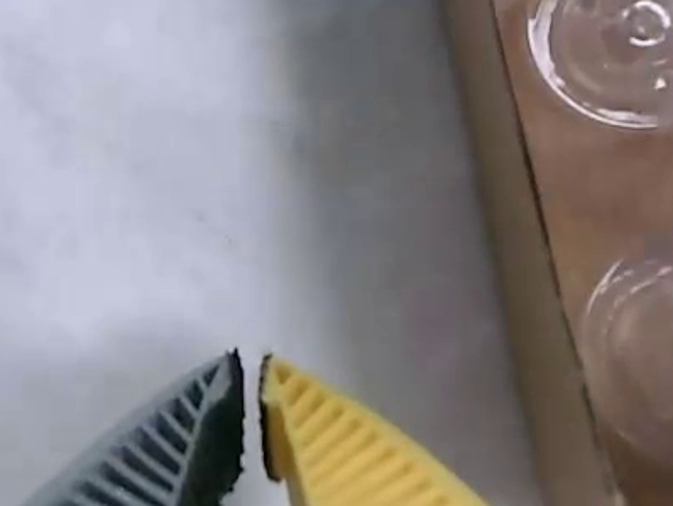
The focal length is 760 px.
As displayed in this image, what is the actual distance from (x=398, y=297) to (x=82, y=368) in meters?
0.064

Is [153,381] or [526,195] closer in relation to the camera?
[526,195]

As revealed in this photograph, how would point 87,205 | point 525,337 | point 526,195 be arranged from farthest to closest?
point 87,205, point 525,337, point 526,195

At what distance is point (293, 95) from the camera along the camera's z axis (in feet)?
0.516

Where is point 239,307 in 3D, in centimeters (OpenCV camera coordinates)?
(-1.9, 1.1, 15.1)

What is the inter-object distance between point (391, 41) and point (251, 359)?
7.1 cm

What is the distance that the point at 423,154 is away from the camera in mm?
154

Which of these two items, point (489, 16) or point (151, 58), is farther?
point (151, 58)

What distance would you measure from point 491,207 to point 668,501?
60 mm

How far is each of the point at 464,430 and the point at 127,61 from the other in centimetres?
10.2

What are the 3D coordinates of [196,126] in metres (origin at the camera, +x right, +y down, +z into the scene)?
(-0.029, -0.026, 0.157)

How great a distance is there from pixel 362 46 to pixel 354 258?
45 millimetres

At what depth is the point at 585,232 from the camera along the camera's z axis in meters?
0.151

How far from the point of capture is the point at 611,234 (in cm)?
15.1

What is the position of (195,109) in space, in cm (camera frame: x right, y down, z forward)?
(-3.0, -3.0, 15.8)

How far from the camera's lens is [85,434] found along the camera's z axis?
0.488 ft

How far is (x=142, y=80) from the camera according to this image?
6.26 inches

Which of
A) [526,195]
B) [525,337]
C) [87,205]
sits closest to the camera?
[526,195]

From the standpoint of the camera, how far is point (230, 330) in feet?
0.494

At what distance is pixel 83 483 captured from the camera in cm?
9.5

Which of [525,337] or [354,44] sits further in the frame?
[354,44]

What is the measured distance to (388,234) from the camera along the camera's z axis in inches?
5.98
